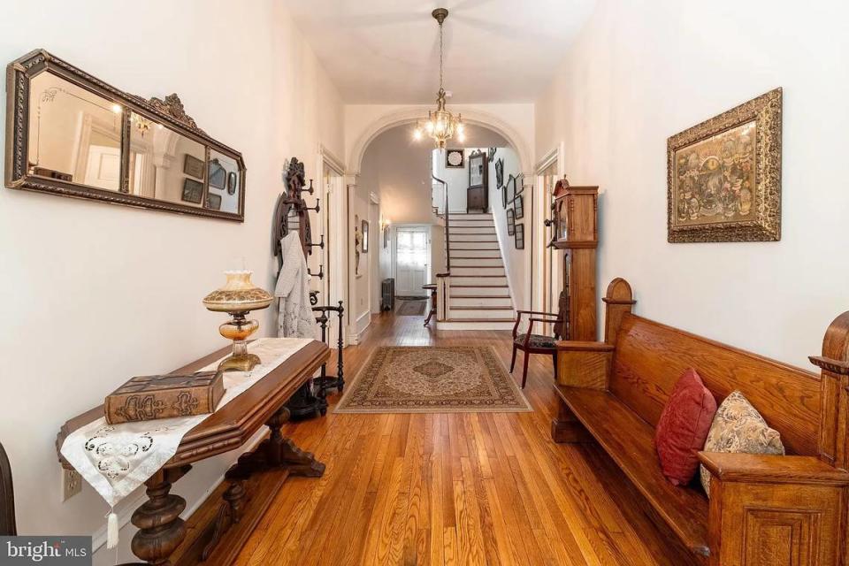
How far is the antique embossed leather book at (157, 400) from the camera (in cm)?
117.9
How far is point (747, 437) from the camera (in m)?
1.38
